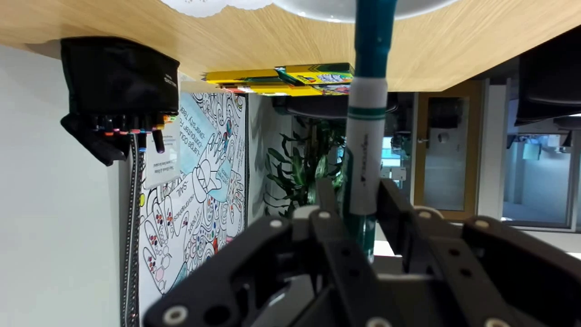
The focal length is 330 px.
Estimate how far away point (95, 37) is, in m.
0.547
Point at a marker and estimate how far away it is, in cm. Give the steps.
Pixel: (370, 31)
Edge pixels: (347, 127), (383, 130)
Size in pixels = sqrt((383 - 347)^2 + (130 - 127)^2) = 36 px
Real size ≈ 1.6 cm
Distance = focal length * real size / size in pixels = 330 * 1.6 / 36 = 14.7 cm
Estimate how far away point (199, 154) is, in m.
1.522
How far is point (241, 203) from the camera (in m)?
2.118
